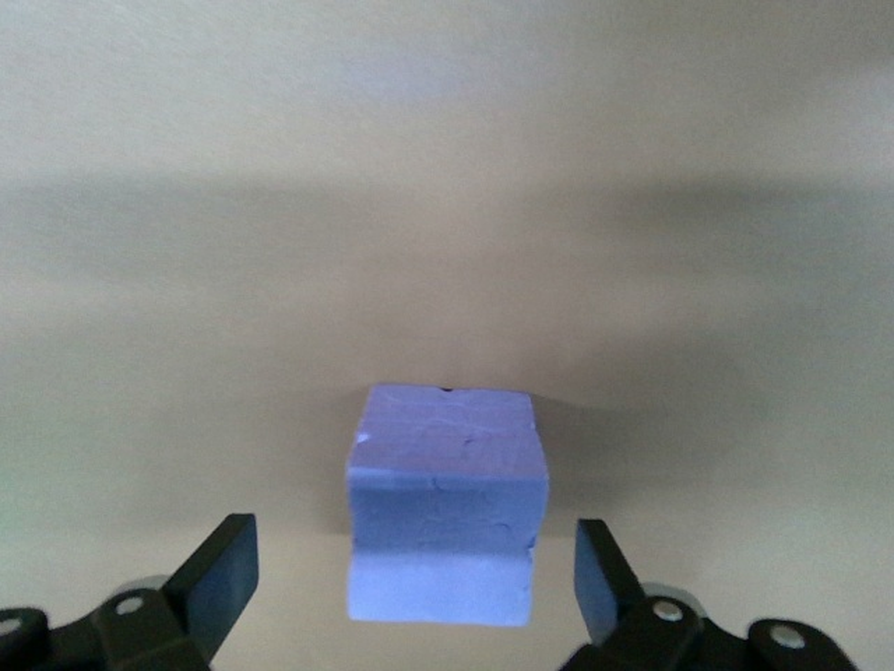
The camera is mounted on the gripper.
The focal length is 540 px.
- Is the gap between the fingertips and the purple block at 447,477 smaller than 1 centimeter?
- No.
